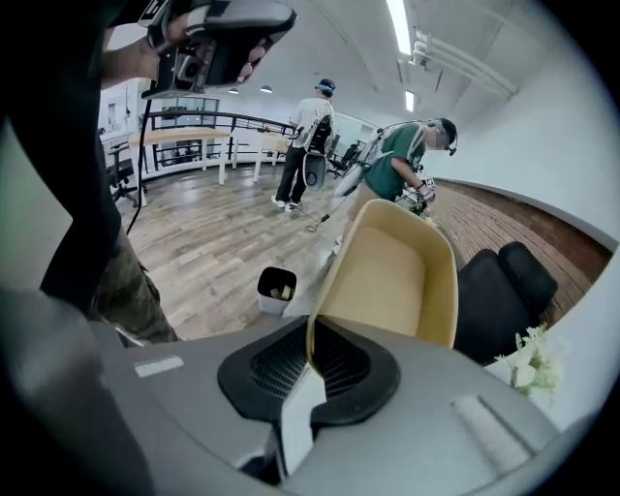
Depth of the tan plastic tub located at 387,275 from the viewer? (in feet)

0.5 ft

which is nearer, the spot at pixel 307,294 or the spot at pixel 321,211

the spot at pixel 307,294

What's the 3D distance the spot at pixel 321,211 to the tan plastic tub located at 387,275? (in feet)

6.8 ft

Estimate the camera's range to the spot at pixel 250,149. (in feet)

8.8 ft

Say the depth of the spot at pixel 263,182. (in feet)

7.5 ft

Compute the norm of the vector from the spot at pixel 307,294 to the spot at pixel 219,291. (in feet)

2.1 ft

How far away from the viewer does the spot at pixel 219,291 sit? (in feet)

3.0 ft

